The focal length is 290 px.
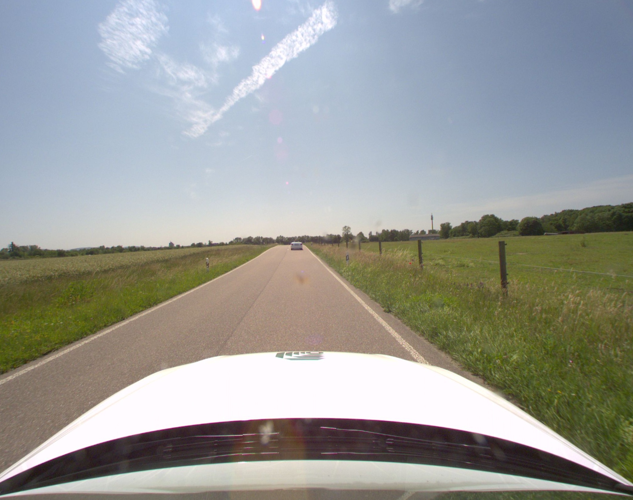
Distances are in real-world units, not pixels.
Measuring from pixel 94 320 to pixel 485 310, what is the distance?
7554mm

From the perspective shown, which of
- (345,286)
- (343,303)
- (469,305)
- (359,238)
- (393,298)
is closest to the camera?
(469,305)

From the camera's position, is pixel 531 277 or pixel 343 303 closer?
pixel 343 303

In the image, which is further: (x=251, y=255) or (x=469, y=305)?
(x=251, y=255)

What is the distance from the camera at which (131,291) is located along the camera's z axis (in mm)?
9026

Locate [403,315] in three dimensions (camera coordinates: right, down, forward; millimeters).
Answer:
(1650, 1245, 5823)

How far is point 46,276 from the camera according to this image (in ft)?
38.9

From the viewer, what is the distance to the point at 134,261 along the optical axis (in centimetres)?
1888

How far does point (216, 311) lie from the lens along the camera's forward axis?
256 inches

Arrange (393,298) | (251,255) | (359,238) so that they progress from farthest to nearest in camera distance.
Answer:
1. (251,255)
2. (359,238)
3. (393,298)

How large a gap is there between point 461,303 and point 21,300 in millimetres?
12793

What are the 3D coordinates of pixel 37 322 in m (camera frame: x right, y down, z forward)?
(-5.59, 1.44, 5.50)

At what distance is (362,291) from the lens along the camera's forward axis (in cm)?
883

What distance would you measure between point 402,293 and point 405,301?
17.5 inches

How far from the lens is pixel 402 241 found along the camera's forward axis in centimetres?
4992

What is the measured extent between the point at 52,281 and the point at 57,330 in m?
9.41

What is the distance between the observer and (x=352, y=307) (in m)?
6.64

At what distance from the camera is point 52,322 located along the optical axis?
17.6 feet

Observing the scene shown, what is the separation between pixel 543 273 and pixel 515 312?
685 cm

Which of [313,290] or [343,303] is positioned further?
[313,290]

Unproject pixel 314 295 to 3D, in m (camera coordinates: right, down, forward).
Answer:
(-0.08, 1.25, 8.31)

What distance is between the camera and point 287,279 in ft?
37.8

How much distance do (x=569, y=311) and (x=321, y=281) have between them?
7175 millimetres
